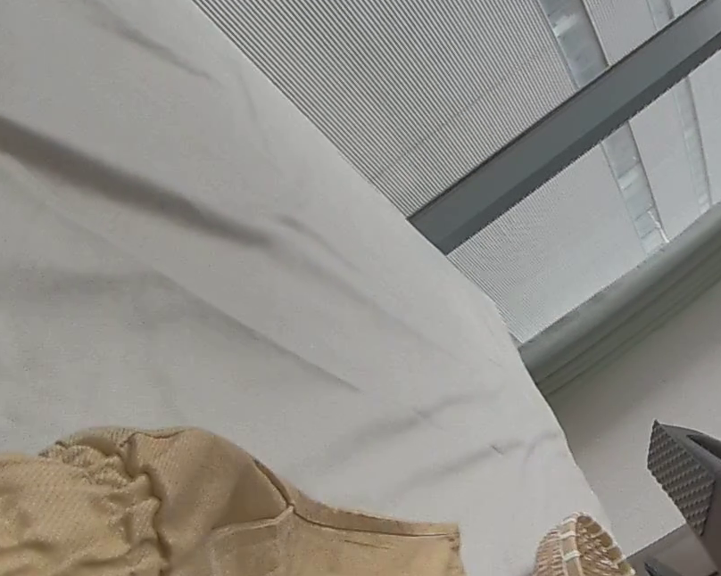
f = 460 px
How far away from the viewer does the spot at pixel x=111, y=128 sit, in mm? 350
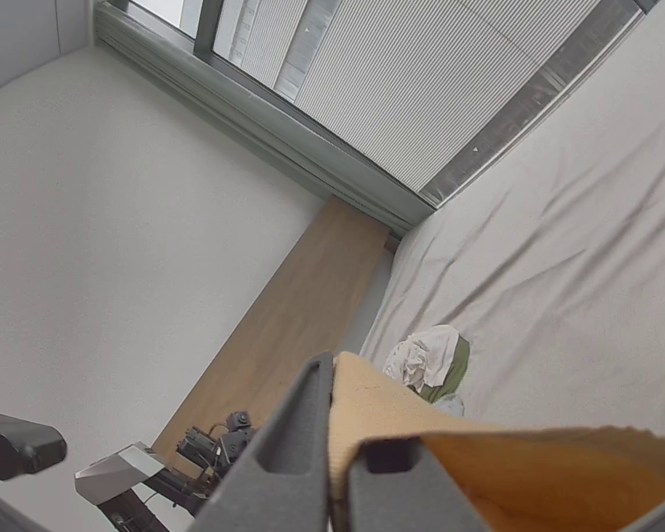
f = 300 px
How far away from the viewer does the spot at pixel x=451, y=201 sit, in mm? 1356
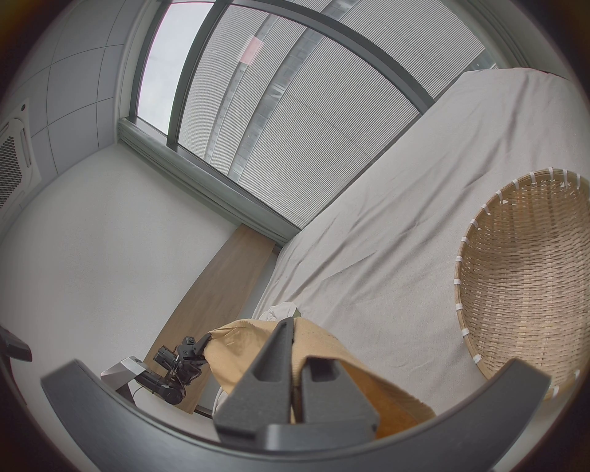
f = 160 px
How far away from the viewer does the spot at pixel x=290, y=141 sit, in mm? 1058
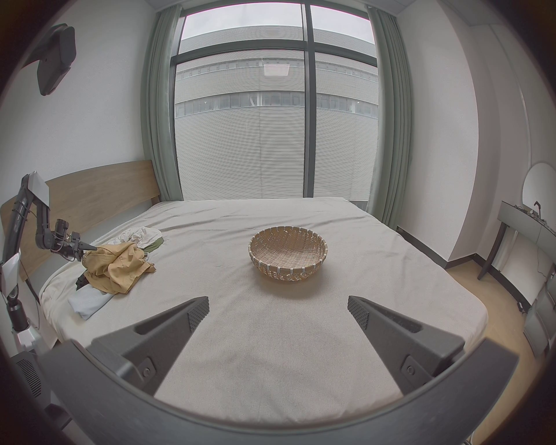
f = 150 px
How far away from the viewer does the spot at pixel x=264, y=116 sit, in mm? 1283
